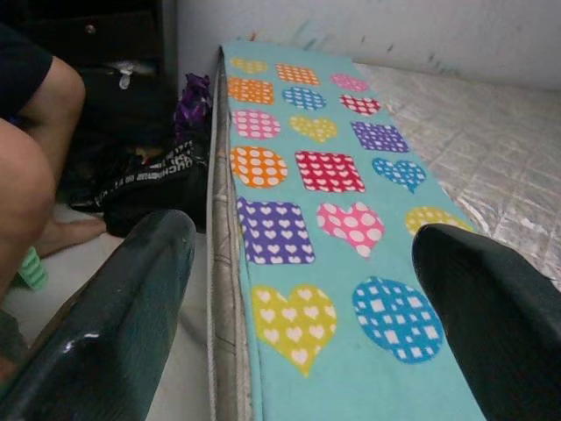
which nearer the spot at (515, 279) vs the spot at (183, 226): The spot at (515, 279)
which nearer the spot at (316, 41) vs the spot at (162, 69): The spot at (162, 69)
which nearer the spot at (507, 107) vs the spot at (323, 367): The spot at (323, 367)
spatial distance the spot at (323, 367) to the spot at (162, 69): 84.2 cm
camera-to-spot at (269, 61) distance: 111.8 cm
